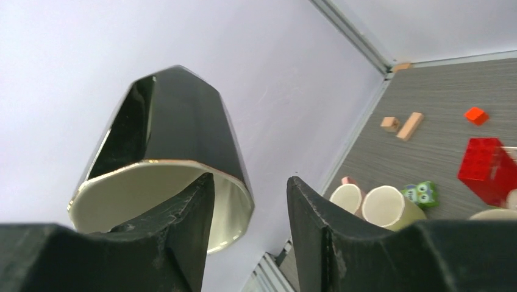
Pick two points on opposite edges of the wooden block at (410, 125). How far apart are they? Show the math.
Physical span ≈ 7.7 cm
Edge pixels: (401, 139), (419, 113)
Span in the image = √((419 - 401)² + (139 - 113)²) = 32 px
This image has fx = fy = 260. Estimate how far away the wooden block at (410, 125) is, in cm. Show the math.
Distance = focal length × physical span / span in the image = 260 × 7.7 / 32 = 62.6 cm
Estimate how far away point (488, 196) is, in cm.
37.3
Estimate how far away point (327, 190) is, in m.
0.793
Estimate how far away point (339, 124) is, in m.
0.877
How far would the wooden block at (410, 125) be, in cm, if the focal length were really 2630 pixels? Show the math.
Distance = focal length × physical span / span in the image = 2630 × 7.7 / 32 = 632.8 cm
